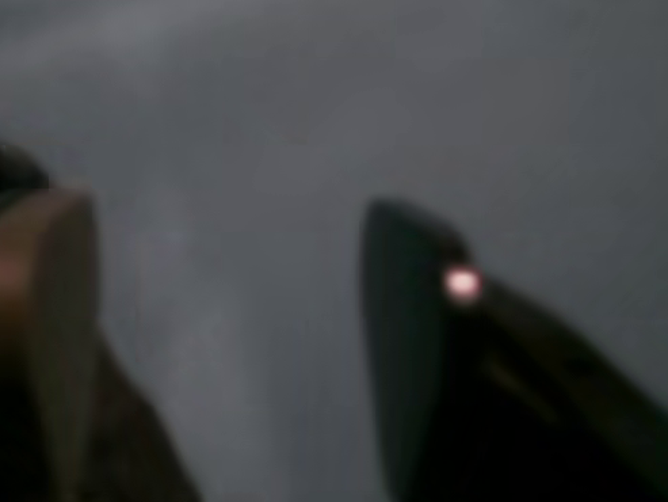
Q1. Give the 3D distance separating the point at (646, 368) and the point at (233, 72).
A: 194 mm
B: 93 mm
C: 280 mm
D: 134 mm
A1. D

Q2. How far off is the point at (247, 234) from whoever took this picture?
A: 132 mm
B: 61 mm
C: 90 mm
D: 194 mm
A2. D

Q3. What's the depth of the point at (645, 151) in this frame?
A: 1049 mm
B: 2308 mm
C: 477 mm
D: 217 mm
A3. D

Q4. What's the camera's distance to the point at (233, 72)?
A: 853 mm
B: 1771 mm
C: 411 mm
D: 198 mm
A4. D

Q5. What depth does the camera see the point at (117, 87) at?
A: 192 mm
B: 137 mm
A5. A

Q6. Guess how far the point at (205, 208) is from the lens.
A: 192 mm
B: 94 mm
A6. A

